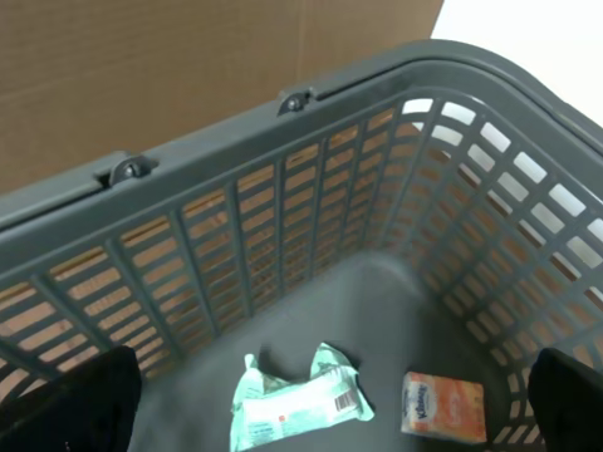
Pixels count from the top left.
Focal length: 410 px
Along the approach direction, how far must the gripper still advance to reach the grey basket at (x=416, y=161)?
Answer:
28.1 centimeters
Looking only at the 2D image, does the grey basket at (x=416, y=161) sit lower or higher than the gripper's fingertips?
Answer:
higher
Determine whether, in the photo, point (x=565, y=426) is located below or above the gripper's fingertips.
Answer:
below
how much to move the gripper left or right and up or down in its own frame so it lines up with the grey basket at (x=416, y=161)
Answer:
7.3 centimeters right and 3.6 centimeters down
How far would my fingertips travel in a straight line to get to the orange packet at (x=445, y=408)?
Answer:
32.2 centimeters
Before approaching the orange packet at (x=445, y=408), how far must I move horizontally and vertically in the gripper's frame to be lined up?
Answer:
10.1 centimeters right and 24.0 centimeters down
